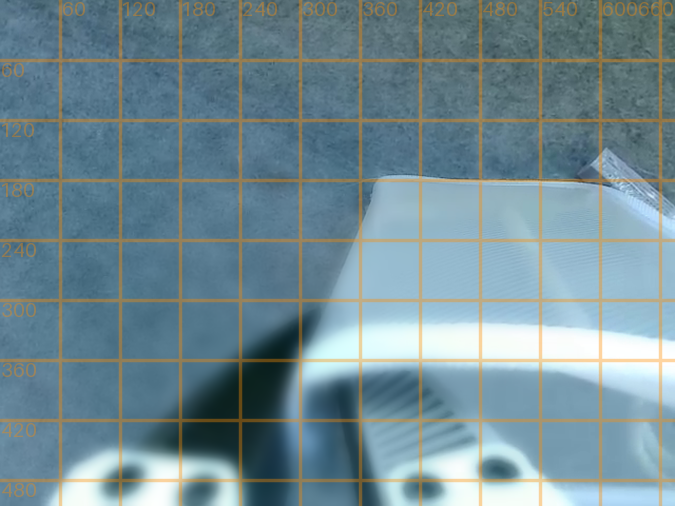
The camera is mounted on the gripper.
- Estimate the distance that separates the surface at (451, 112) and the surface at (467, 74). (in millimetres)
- 26 mm
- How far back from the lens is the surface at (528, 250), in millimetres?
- 255 mm
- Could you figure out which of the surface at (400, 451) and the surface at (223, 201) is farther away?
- the surface at (223, 201)
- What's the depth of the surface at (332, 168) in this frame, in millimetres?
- 281 mm
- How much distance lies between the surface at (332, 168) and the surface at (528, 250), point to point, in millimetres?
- 118 mm
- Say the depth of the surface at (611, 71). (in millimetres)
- 283 mm
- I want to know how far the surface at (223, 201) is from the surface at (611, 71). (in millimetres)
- 242 mm
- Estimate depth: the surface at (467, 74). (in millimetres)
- 286 mm
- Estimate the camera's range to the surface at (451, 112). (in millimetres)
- 283 mm
